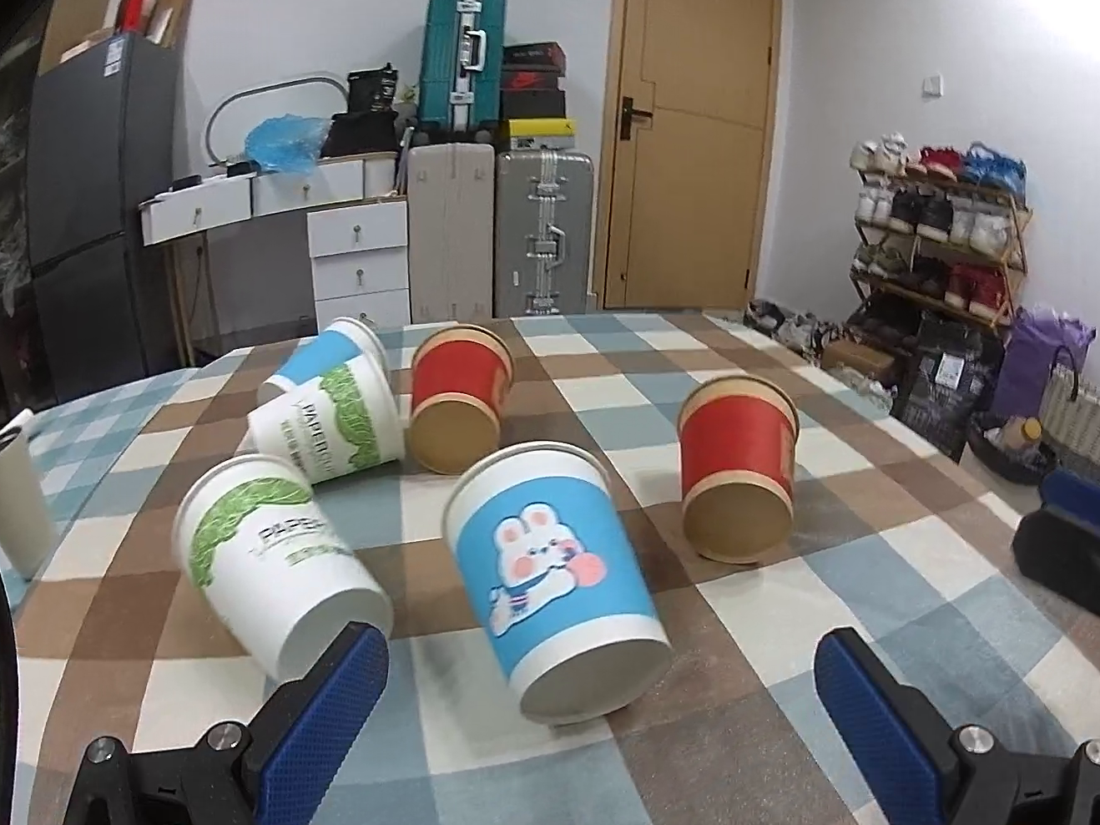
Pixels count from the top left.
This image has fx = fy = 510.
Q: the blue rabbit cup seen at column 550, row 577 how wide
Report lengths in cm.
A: 5.9 centimeters
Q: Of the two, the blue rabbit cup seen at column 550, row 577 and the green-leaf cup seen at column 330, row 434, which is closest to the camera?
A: The blue rabbit cup is closer.
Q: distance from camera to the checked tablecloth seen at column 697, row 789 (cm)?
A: I'd estimate 14.8 centimeters.
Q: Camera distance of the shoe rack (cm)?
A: 132.2 centimeters, roughly.
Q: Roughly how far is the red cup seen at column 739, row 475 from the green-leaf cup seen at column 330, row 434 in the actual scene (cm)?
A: Around 21.5 centimeters.
